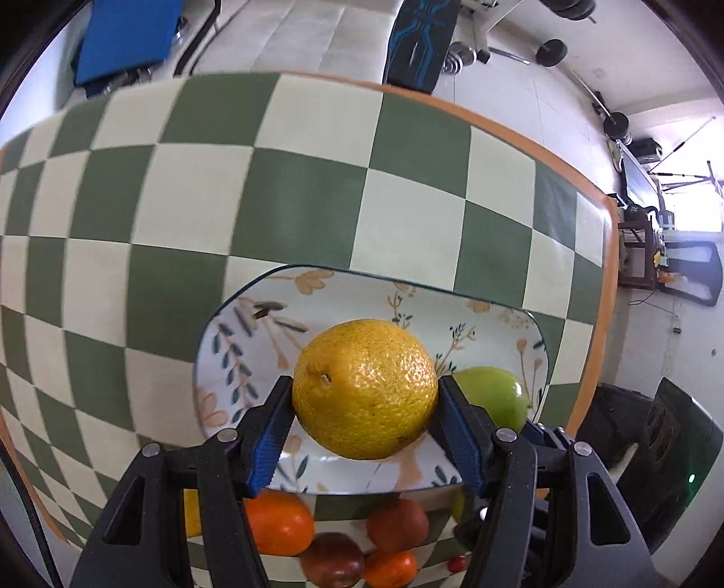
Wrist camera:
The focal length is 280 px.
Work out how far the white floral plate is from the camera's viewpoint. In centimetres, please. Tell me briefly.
From the lens, the white floral plate is about 16.0 cm away.

